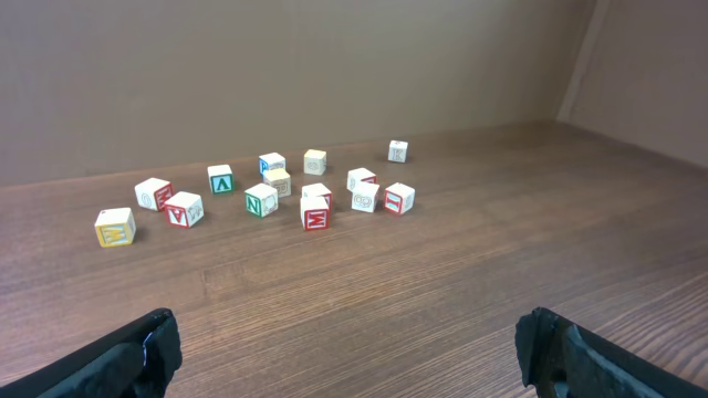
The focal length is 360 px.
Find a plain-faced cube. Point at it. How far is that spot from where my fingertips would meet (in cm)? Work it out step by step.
Where the fingertips would meet: at (350, 327), depth ≈ 9.5 cm
Plain-faced cube: at (153, 189), depth ≈ 44.2 cm
Forward = object depth − fingertip depth = 44.2 − 9.5 = 34.7 cm
Right of the fingertips ≈ -24.8 cm
Down from the fingertips ≈ -4.7 cm
Straight-line distance = √(forward² + right² + down²) = √(34.7² + (-24.8)² + (-4.7)²) = 42.9 cm
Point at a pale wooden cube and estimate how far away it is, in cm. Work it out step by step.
Location: (277, 177)
Edges: (275, 169), (279, 196)
Apparent size = √((279 − 275)² + (196 − 169)²) = 27 px
Physical size ≈ 3.9 cm
Distance from the camera = focal length × physical size / apparent size = 360 × 3.9 / 27 = 52.0 cm
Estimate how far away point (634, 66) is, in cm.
80.1
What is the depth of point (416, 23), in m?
0.66
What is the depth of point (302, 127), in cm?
65.3
